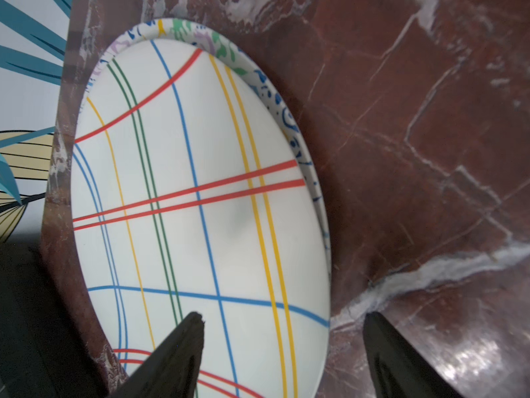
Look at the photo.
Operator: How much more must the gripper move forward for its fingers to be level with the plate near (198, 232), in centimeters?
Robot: 5.7 centimeters
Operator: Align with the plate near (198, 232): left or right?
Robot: Left
